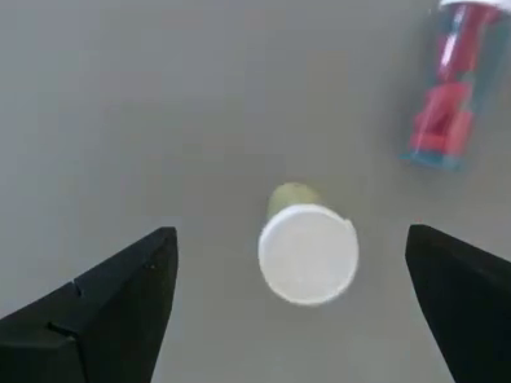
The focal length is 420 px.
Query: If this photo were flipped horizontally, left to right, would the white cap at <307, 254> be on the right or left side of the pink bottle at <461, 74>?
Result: right
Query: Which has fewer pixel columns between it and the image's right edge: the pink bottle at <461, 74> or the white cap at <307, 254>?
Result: the pink bottle
